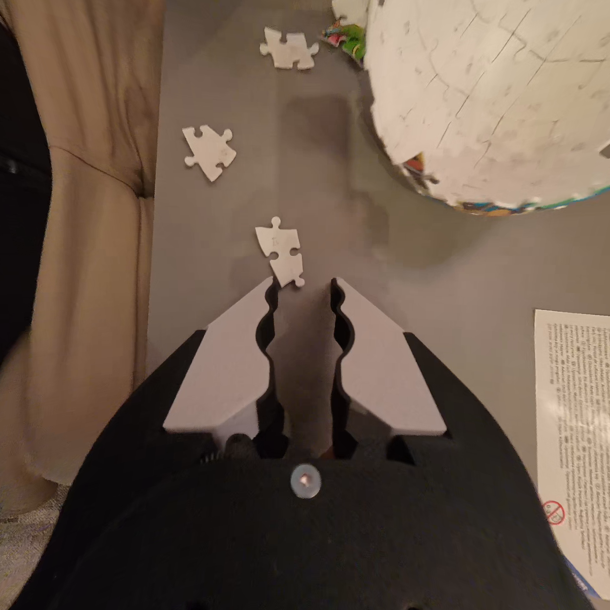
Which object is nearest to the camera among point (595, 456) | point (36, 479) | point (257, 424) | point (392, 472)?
point (392, 472)

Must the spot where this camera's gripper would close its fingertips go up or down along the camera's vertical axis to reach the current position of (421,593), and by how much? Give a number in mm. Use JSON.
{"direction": "down", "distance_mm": 57}

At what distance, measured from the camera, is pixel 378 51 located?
12.1 centimetres

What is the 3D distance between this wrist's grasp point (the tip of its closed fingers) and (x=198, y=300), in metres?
0.066

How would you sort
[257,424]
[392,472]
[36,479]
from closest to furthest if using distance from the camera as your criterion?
1. [392,472]
2. [257,424]
3. [36,479]

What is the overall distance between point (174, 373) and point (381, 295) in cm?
12.0

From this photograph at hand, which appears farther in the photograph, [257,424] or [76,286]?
[76,286]

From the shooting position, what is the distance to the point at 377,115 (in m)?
0.134

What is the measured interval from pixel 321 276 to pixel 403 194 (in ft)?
0.249

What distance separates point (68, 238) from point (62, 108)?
0.091 metres

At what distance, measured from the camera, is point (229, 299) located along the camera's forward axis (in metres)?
0.156

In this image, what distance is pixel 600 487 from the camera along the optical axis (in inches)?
5.57

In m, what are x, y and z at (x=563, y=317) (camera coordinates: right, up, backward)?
(0.156, -0.008, -0.154)

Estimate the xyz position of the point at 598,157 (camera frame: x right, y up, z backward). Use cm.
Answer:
(12.1, 6.1, -10.6)

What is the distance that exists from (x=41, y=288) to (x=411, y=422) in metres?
0.207

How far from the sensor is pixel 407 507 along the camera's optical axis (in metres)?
0.046

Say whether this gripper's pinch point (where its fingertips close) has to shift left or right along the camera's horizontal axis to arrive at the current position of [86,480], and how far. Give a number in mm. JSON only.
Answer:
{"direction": "left", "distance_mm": 45}

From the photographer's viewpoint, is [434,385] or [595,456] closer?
[434,385]

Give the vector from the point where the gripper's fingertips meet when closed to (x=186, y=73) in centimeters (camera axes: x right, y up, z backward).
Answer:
(-8.2, 14.3, -2.2)

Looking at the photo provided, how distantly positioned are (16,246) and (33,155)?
0.188 ft

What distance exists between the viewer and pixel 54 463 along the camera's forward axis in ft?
0.530

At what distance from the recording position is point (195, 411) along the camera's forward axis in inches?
2.61

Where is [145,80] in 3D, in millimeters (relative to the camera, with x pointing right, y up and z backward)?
(-130, 183, -209)

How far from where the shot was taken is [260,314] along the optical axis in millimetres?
102

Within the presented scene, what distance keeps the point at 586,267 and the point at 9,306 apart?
340 mm

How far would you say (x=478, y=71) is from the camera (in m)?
0.138

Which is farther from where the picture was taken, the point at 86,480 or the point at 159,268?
the point at 159,268
